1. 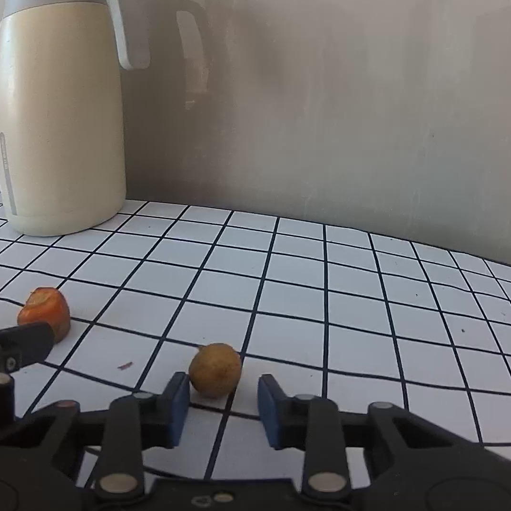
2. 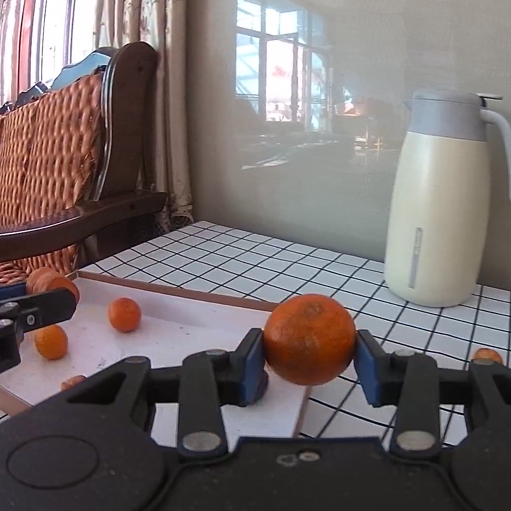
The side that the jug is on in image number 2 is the right.
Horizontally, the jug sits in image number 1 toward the left.
